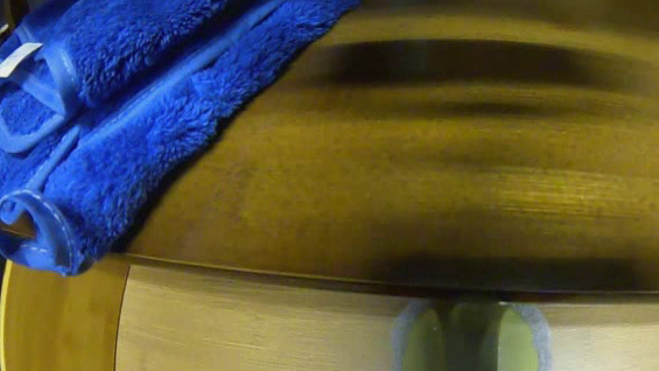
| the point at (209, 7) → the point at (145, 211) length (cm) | 6.9 |
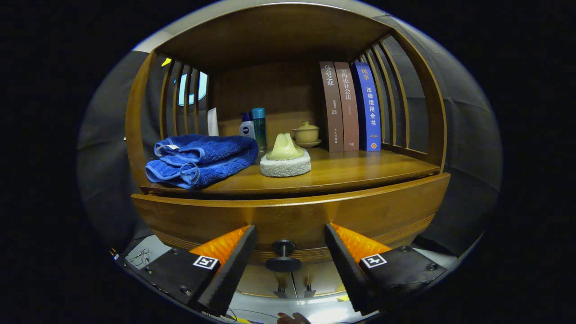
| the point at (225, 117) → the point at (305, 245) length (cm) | 50.7 |
